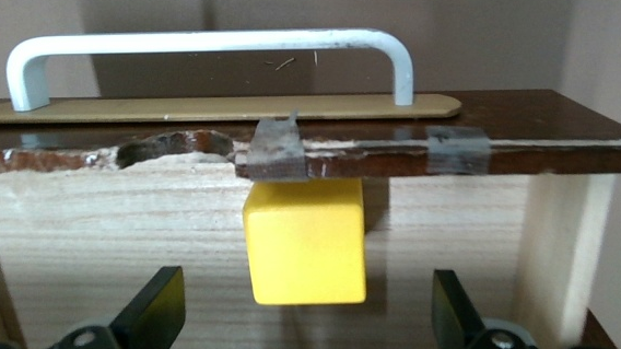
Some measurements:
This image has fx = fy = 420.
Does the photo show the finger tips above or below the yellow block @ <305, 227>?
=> Below
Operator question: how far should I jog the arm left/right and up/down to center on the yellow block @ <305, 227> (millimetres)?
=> left: 4; up: 16
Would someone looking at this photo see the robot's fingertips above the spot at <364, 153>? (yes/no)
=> No
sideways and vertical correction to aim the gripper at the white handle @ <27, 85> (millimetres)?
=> left: 119; up: 74
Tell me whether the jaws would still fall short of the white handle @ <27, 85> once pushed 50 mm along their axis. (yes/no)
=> No
